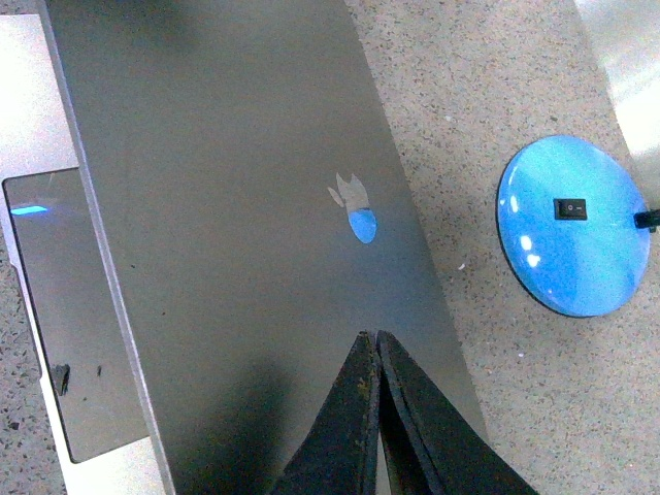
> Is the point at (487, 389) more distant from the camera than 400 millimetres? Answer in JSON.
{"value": false}
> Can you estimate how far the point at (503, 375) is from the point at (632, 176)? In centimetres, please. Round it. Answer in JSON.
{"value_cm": 23}
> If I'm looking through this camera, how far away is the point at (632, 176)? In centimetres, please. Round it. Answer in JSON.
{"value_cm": 36}
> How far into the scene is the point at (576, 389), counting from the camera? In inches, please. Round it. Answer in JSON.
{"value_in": 12}
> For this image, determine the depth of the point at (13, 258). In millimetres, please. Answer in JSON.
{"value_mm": 191}
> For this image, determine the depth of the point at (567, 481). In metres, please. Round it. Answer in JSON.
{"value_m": 0.28}
